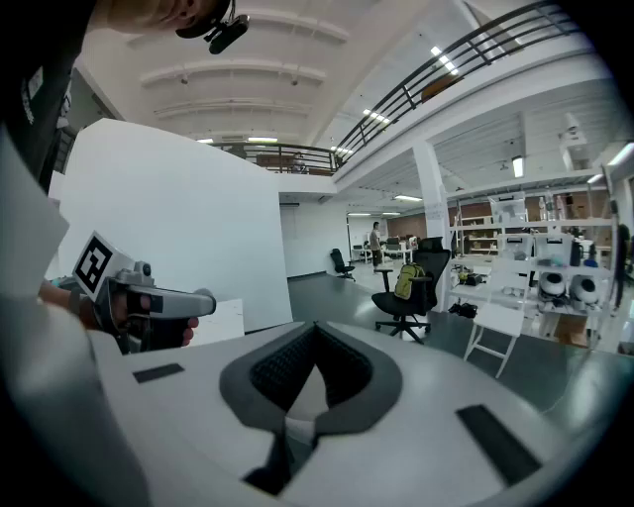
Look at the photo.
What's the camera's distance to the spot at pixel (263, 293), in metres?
~1.745 m

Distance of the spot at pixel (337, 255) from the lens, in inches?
~197.1 in

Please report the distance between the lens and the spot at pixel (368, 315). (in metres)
~2.021 m

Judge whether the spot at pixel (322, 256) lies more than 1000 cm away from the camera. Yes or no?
no

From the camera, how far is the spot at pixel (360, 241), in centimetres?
~560.5 cm

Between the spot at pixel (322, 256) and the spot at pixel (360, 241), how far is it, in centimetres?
~167.4 cm

